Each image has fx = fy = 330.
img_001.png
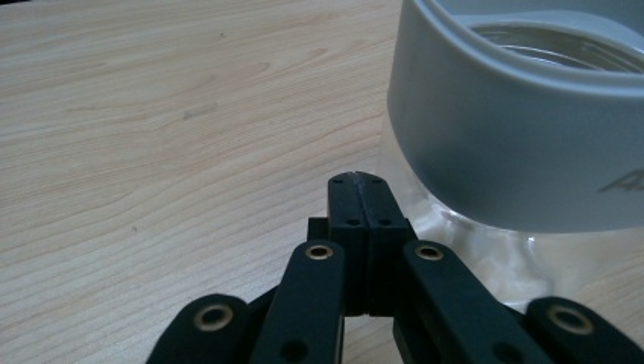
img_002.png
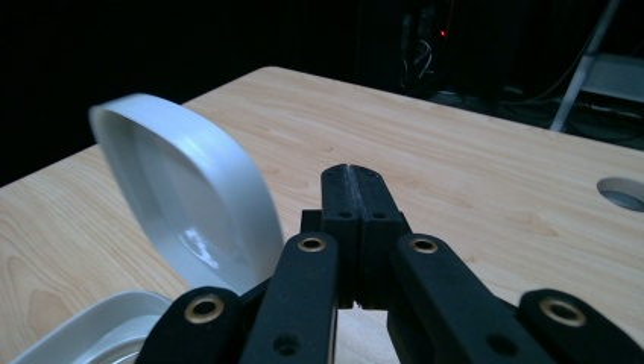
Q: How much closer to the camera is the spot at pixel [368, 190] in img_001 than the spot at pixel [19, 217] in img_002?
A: 21.6 centimetres.
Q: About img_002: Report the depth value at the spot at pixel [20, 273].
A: 27.8 centimetres.
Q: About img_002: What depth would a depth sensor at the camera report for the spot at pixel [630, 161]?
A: 33.6 centimetres.
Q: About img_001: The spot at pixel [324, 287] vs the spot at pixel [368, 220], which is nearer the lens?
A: The spot at pixel [324, 287].
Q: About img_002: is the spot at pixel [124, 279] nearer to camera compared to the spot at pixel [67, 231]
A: Yes.
